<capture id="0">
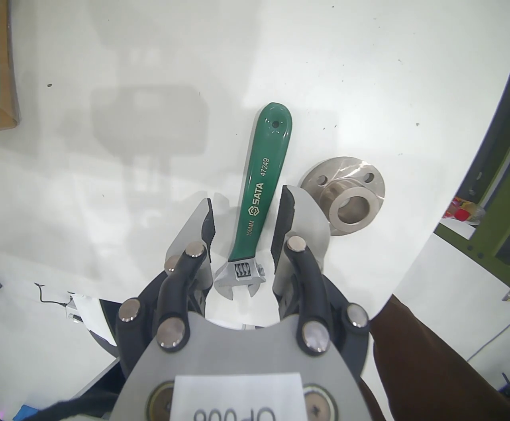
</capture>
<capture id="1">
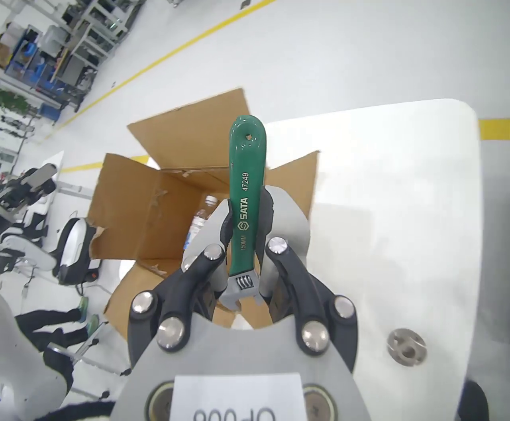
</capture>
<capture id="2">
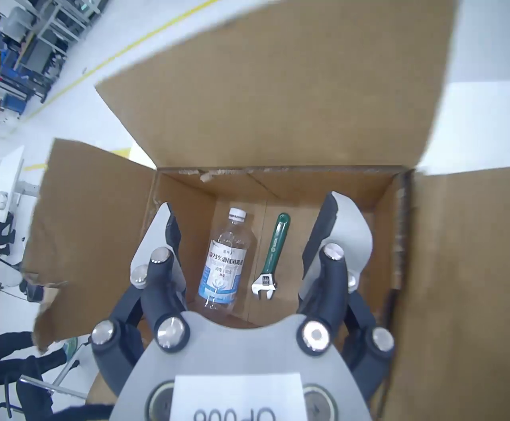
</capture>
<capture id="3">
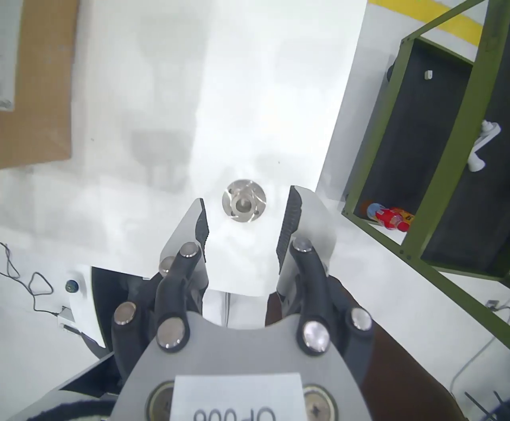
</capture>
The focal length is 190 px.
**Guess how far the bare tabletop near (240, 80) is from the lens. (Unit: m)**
0.208 m.

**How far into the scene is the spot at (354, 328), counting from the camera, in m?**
0.063 m.

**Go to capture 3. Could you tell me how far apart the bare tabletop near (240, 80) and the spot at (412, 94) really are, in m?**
0.764 m.

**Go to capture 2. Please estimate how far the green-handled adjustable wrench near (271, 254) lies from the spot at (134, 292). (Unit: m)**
0.267 m.

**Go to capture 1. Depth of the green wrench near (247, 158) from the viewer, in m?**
0.114 m.

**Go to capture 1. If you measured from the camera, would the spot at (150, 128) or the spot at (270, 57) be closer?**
The spot at (150, 128).

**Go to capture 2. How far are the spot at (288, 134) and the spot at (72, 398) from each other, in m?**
2.568 m.

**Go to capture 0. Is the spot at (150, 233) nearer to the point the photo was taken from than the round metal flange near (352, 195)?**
No.

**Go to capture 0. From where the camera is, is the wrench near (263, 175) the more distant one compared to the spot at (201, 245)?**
Yes.

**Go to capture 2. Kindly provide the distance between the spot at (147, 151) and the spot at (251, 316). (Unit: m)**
0.313 m.

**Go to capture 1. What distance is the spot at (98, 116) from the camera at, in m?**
3.057 m.

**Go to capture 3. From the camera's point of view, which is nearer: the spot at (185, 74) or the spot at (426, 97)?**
The spot at (185, 74).

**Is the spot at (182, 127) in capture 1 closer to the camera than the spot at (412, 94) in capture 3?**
Yes.

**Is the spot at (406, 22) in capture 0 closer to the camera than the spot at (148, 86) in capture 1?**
Yes.

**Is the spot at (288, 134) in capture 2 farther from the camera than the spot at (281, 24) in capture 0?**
Yes.

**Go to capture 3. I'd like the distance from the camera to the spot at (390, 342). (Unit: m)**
0.440 m.

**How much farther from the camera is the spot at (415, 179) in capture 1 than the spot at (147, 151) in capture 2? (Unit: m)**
0.066 m.

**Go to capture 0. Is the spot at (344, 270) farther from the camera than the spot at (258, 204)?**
Yes.

